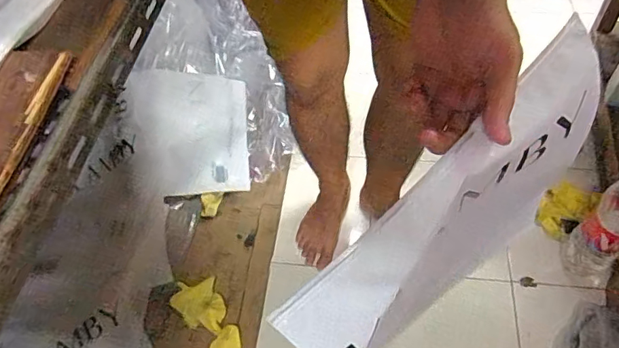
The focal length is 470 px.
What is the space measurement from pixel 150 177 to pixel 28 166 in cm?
69.0

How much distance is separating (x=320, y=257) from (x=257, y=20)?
0.55 metres

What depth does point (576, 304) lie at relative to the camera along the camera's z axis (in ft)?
2.97

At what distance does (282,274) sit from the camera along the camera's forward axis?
3.372 ft

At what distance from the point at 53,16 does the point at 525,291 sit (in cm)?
94.1

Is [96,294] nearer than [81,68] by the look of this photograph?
No

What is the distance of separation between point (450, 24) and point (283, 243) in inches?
31.69

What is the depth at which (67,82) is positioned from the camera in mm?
424

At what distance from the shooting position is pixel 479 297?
0.98 metres

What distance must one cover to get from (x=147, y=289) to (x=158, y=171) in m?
0.26

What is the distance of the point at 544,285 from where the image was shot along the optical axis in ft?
3.15

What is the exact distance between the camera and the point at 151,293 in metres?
0.98

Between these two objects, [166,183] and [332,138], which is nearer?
[332,138]

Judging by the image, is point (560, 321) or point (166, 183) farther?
point (166, 183)

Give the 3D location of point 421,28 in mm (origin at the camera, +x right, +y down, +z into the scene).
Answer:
(80, -104, 332)

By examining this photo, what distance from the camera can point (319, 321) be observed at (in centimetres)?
30.8

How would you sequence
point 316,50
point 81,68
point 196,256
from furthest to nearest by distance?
point 196,256 → point 316,50 → point 81,68

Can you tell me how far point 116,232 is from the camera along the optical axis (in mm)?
1002

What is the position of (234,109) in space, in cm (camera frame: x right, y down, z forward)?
(-18.7, -16.1, 118.8)

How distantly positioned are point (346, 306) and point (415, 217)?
73 mm

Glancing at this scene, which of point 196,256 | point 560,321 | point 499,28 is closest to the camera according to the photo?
point 499,28

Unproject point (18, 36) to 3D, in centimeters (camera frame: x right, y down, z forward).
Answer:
(-26.1, -12.4, 42.9)

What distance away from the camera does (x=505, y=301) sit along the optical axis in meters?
0.97
